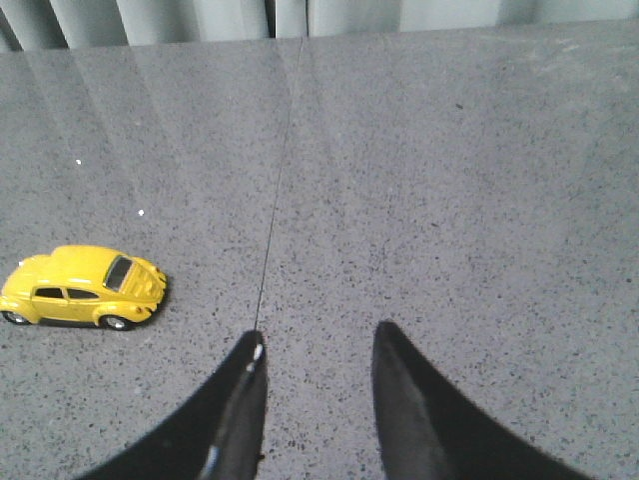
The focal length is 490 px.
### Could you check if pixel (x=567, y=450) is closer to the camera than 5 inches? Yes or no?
no

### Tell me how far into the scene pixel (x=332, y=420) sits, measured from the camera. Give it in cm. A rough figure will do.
26 centimeters

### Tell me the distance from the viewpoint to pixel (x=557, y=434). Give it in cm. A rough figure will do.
25 centimeters

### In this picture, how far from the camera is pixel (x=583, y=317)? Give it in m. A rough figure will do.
0.30 meters

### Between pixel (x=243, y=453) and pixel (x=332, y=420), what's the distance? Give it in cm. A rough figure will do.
19 centimeters

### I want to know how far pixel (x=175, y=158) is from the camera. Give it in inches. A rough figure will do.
18 inches

